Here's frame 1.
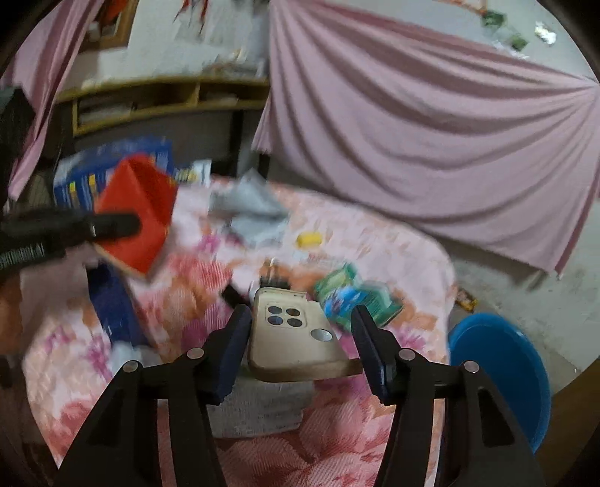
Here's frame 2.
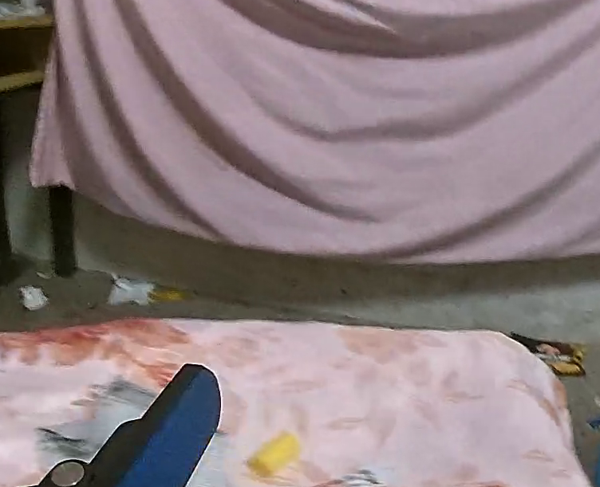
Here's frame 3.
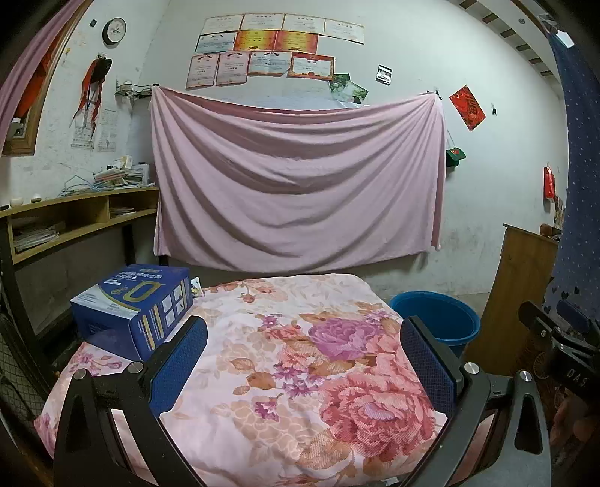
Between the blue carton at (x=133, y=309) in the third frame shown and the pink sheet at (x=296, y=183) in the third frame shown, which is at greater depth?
Looks like the pink sheet.
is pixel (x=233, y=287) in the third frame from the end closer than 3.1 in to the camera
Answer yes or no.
No.
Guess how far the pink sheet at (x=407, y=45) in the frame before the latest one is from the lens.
Somewhere near 37.2 in.
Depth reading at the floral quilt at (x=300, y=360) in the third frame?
The camera is 11.1 in from the floral quilt at (x=300, y=360) in the third frame.
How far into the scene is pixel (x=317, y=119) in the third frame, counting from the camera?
That's 44.9 in.
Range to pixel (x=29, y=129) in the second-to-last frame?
Depth: 48.0 in.
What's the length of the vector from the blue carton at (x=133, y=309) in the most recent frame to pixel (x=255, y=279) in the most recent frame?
Best guess: 13.3 in.
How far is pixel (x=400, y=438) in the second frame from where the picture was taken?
Depth: 11.1 in.
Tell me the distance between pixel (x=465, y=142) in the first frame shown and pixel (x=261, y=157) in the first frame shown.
I'd say 44.0 in.
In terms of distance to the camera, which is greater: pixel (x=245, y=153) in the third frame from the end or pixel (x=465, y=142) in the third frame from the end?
I think pixel (x=245, y=153) in the third frame from the end.
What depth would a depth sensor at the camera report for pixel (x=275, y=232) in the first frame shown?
I'd say 10.2 in.
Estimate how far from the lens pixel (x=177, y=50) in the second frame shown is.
38.4 in, roughly.
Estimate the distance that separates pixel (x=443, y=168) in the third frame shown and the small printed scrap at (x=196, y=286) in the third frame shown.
Somewhere around 60.0 in.
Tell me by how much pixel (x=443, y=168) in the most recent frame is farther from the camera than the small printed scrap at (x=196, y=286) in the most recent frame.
30.7 in, approximately.
